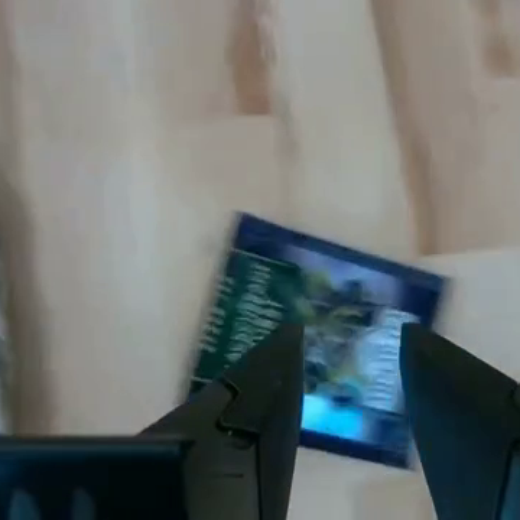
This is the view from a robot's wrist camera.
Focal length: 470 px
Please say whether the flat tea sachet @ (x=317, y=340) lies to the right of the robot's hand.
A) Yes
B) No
B
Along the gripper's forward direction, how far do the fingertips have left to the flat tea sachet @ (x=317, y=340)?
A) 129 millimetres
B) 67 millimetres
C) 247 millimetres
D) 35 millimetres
D
